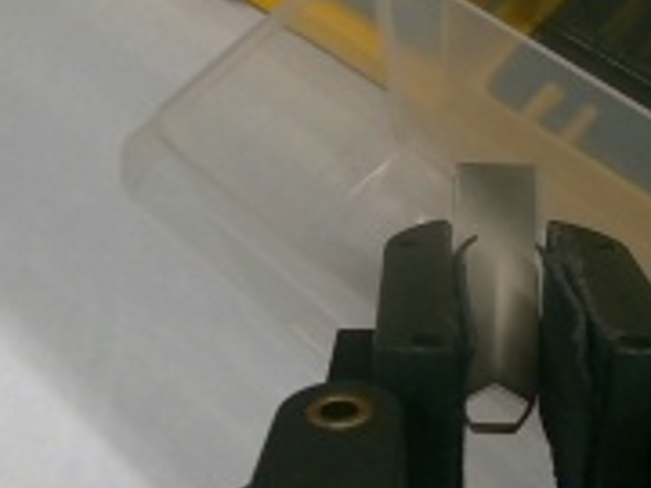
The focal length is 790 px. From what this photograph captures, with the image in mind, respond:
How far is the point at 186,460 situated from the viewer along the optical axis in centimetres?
23.5

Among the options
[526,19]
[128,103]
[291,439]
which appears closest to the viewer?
[291,439]

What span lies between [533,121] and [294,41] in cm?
6.0

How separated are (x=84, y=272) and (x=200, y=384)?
58mm

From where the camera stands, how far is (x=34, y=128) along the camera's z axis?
0.998ft

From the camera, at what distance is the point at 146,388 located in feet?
0.813

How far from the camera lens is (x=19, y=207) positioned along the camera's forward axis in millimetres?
287

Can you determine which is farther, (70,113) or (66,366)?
(70,113)

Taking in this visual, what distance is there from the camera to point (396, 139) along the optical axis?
0.272 metres

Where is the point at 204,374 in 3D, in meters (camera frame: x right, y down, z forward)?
(-0.036, 0.040, 0.248)

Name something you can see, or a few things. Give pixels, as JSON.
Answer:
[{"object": "drawer", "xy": [287, 178]}]

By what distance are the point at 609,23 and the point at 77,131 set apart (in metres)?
0.192

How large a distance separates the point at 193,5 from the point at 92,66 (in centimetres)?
4.7

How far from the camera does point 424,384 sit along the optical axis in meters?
0.077

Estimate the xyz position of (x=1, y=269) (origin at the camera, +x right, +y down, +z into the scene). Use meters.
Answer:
(-0.105, 0.009, 0.276)

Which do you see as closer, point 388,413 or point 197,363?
point 388,413

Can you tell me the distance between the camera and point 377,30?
0.210m

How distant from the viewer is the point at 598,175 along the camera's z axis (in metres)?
0.185
